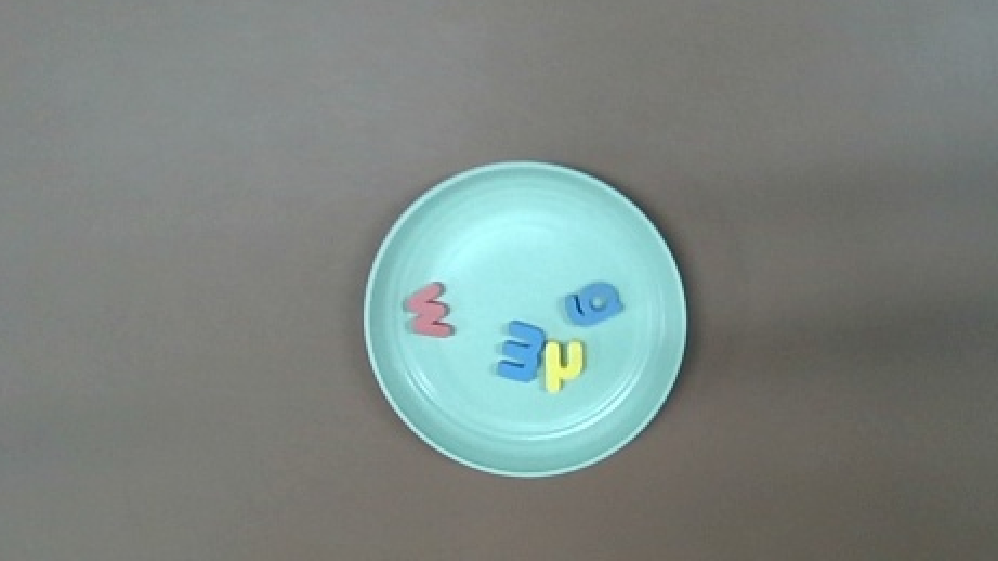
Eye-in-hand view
Query: need width of the green plate at <511, 237>
Result: 7.8 inches.
